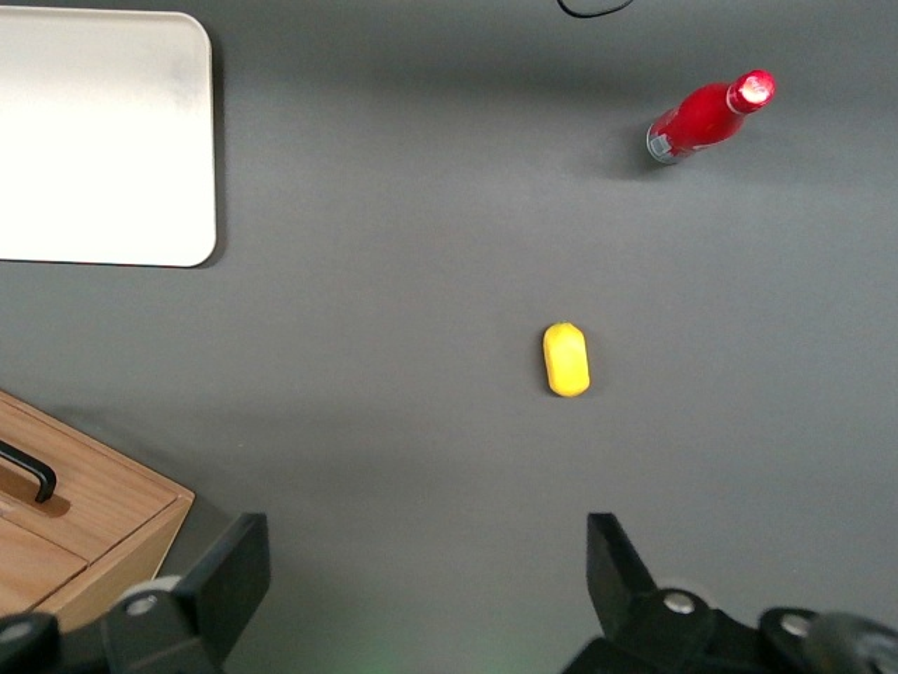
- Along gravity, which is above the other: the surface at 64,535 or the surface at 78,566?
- the surface at 78,566
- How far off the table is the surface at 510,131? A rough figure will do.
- 0 cm
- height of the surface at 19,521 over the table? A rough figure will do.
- 16 cm
